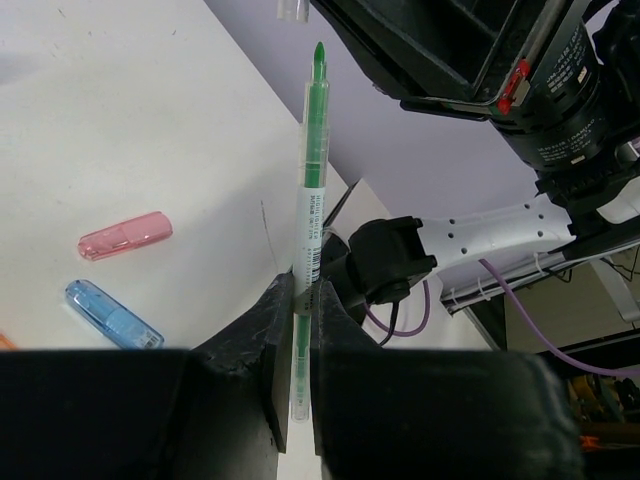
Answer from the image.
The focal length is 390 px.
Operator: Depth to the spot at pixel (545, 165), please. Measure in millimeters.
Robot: 237 millimeters
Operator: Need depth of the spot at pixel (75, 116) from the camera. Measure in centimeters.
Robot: 36.4 centimeters
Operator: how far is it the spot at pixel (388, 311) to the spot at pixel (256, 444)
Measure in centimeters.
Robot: 56.5 centimeters
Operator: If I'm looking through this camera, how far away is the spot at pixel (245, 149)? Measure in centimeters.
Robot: 52.6 centimeters
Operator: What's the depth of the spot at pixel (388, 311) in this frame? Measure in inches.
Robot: 24.1 inches
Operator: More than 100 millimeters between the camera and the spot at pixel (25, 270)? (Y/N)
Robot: Y
